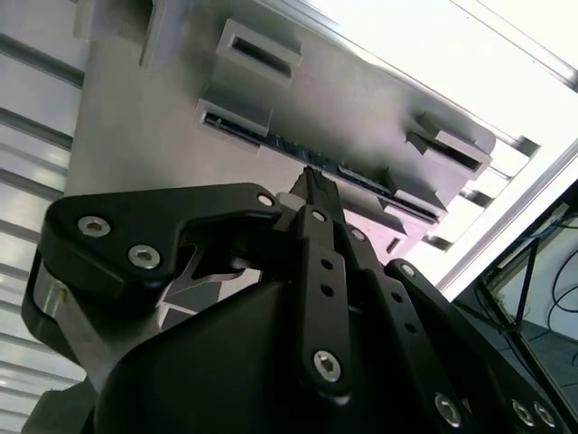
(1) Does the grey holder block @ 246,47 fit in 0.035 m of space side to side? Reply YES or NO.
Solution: YES.
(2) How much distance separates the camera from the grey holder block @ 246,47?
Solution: Roughly 159 mm.
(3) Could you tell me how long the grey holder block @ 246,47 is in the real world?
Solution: It's about 35 mm long.
